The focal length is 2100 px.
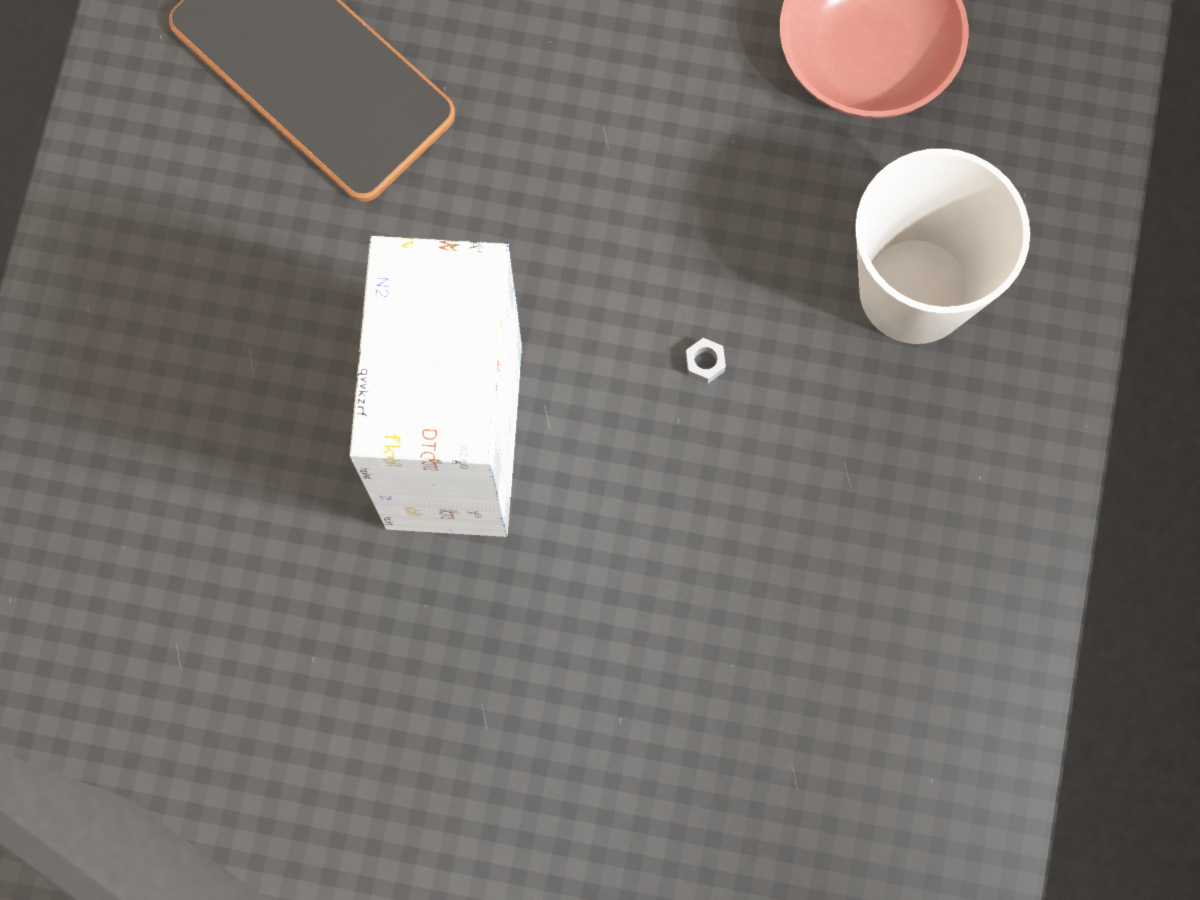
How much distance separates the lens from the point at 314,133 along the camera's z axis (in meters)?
1.127

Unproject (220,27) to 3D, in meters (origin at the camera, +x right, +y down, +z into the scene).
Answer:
(-0.206, -0.230, 1.142)

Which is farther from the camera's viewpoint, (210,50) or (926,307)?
(210,50)

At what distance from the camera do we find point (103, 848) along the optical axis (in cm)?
68.0

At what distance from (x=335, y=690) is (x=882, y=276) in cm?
35.8

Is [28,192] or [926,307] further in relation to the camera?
[28,192]

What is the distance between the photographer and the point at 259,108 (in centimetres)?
113.1

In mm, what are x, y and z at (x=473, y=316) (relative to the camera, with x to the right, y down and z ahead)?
(-57, -60, 941)

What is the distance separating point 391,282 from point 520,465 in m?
0.176

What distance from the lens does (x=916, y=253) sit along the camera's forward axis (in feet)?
3.656

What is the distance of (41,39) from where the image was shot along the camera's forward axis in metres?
1.815

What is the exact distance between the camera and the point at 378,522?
1.084 metres

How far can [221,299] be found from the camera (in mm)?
1113

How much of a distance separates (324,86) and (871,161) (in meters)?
0.298

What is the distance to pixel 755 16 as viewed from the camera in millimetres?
1152

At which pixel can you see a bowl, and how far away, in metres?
(874,51), 1.142 metres

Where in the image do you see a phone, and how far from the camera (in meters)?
(321, 83), 1.134 meters

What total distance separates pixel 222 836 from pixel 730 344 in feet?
1.188
